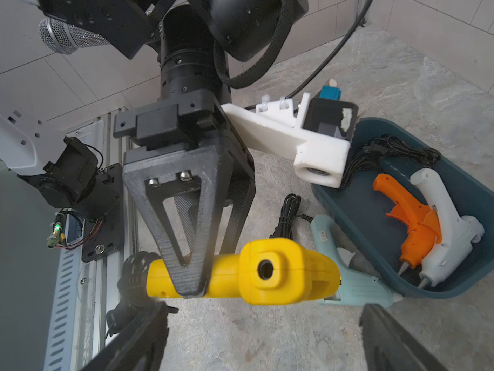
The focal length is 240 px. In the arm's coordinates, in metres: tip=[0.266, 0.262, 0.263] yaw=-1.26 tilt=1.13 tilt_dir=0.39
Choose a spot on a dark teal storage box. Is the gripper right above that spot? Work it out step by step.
Dark teal storage box: pixel (358, 207)
Where the gripper would land: (296, 355)
Error right in the image ≈ 0.114 m
Error up in the image ≈ 0.183 m
Image right, in the arm's axes = (cos(yaw), sin(yaw)) = (cos(-1.26), sin(-1.26)) = (0.306, -0.952)
Image up, in the arm's axes = (-sin(yaw), cos(yaw)) = (0.952, 0.306)
Move = error right · image right + error up · image up = 0.114 · (0.306, -0.952) + 0.183 · (0.952, 0.306) = (0.209, -0.053) m
New position = tip + move = (0.266, 0.262) + (0.209, -0.053) = (0.475, 0.209) m
Distance to move = √(0.209² + (-0.053)²) = 0.216 m
Lined up (within 0.02 m)? 0.216 ≥ 0.02, so no
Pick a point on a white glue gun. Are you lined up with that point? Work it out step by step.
White glue gun: pixel (461, 229)
Where the gripper would land: (296, 355)
Error right in the image ≈ 0.216 m
Error up in the image ≈ 0.119 m
Image right, in the arm's axes = (cos(yaw), sin(yaw)) = (cos(-1.26), sin(-1.26)) = (0.306, -0.952)
Image up, in the arm's axes = (-sin(yaw), cos(yaw)) = (0.952, 0.306)
Move = error right · image right + error up · image up = 0.216 · (0.306, -0.952) + 0.119 · (0.952, 0.306) = (0.179, -0.169) m
New position = tip + move = (0.266, 0.262) + (0.179, -0.169) = (0.445, 0.093) m
Distance to move = √(0.179² + (-0.169)²) = 0.246 m
Lined up (within 0.02 m)? 0.246 ≥ 0.02, so no
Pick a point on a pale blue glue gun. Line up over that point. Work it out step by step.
Pale blue glue gun: pixel (363, 289)
Where the gripper would land: (296, 355)
Error right in the image ≈ 0.091 m
Error up in the image ≈ 0.063 m
Image right, in the arm's axes = (cos(yaw), sin(yaw)) = (cos(-1.26), sin(-1.26)) = (0.306, -0.952)
Image up, in the arm's axes = (-sin(yaw), cos(yaw)) = (0.952, 0.306)
Move = error right · image right + error up · image up = 0.091 · (0.306, -0.952) + 0.063 · (0.952, 0.306) = (0.088, -0.067) m
New position = tip + move = (0.266, 0.262) + (0.088, -0.067) = (0.354, 0.195) m
Distance to move = √(0.088² + (-0.067)²) = 0.111 m
Lined up before the move (within 0.02 m)? 0.111 ≥ 0.02, so no
